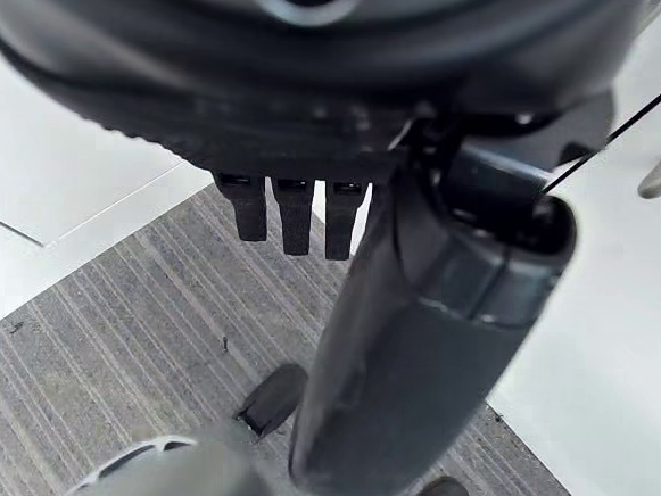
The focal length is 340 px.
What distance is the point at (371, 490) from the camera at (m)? 0.072
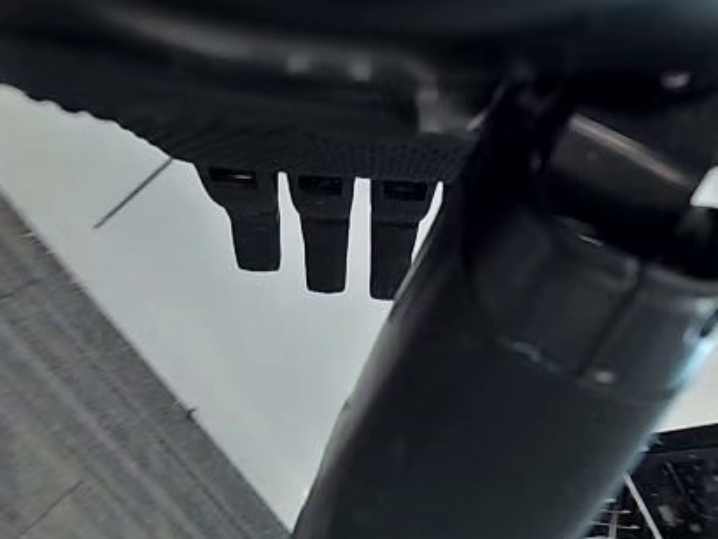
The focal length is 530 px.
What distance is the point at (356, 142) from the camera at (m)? 0.072
